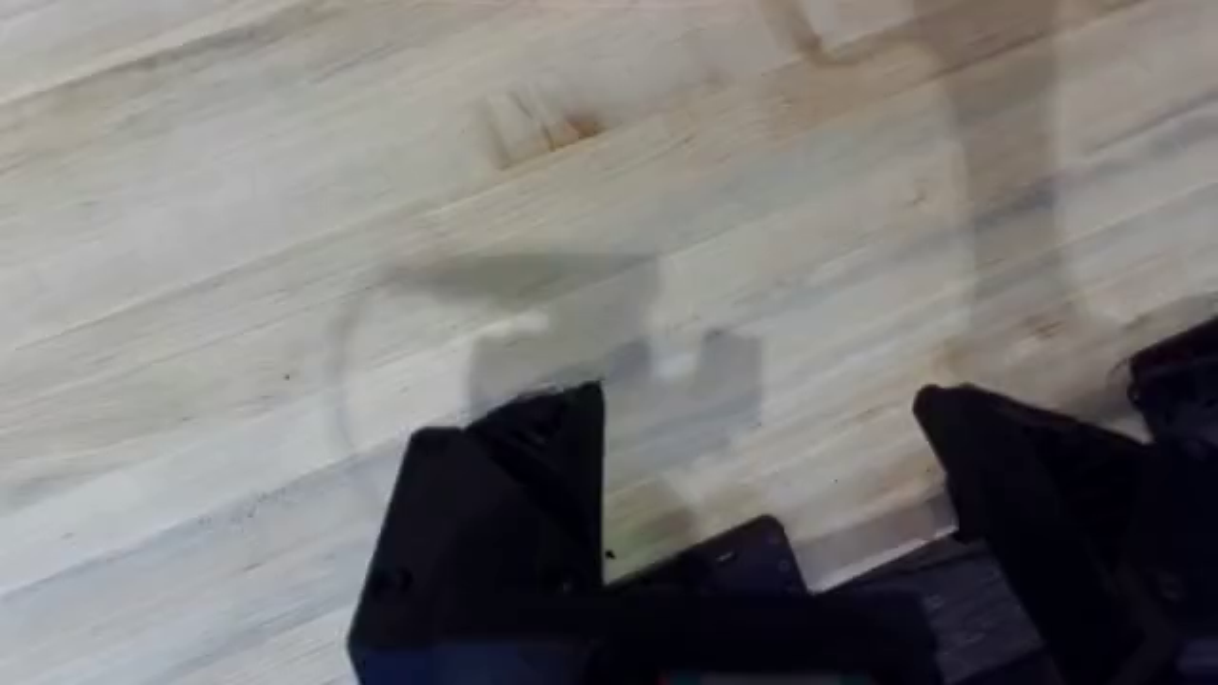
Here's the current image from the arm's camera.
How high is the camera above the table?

467 millimetres

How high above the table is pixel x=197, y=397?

0 millimetres

